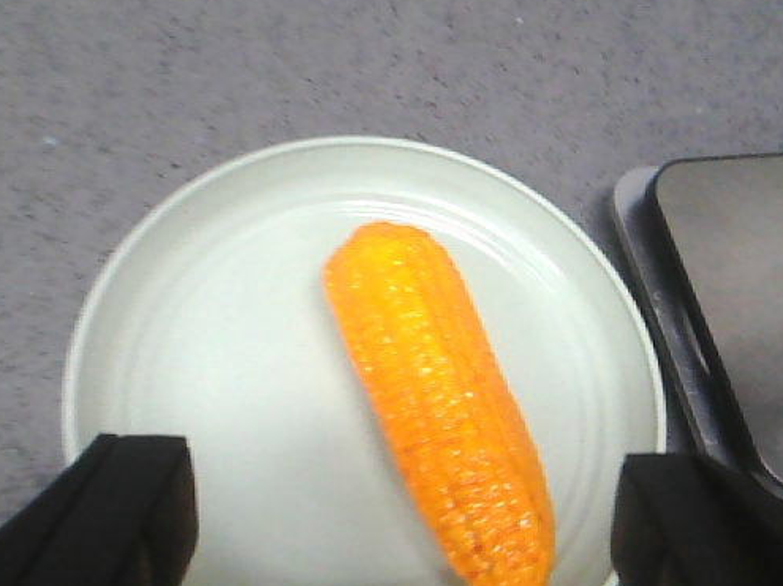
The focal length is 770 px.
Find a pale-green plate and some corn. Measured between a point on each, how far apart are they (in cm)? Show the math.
Pale-green plate: pixel (228, 332), depth ≈ 28.0 cm
Corn: pixel (440, 428), depth ≈ 24.1 cm
Offset across the image ≈ 8.1 cm
Depth offset = 28.0 - 24.1 = 3.9 cm
Straight-line distance = √(offset across the image² + depth offset²) = √(8.1² + 3.9²) = 9.0 cm
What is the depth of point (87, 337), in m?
0.24
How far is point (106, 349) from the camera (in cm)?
25.2
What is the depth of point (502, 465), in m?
0.24
